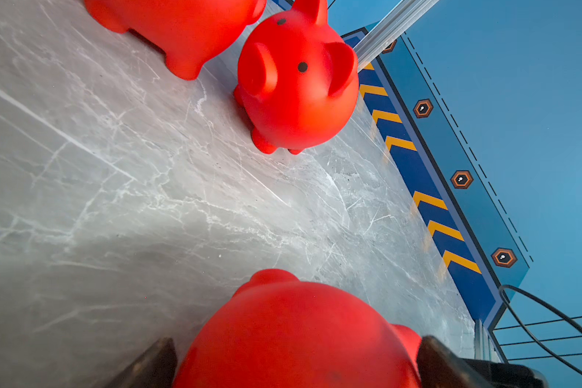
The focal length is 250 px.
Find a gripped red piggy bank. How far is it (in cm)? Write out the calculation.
Position in the image: (297, 89)
Endpoints: (240, 104), (351, 48)
Size in the image = √((351 - 240)² + (104 - 48)²) = 124 px
Actual size ≈ 9.2 cm
Depth = focal length · actual size / size in the image = 250 · 9.2 / 124 = 18.5 cm
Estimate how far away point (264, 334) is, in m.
0.07
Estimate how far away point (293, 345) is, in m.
0.07
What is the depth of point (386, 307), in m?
0.28
